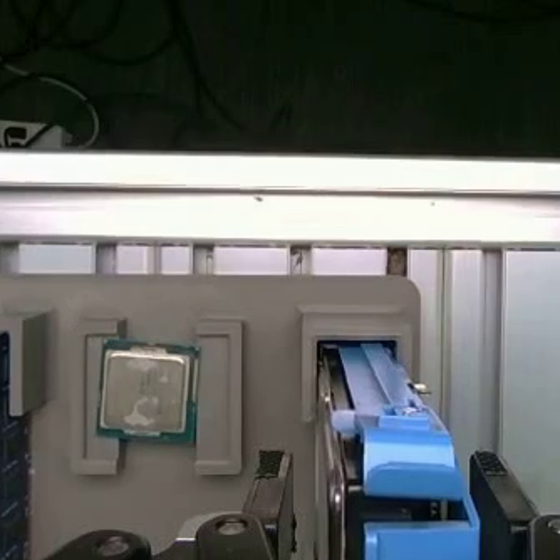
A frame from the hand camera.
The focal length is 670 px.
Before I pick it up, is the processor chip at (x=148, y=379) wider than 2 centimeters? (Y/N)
Y.
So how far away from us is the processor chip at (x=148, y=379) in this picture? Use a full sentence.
The processor chip at (x=148, y=379) sits 250 millimeters from the camera.
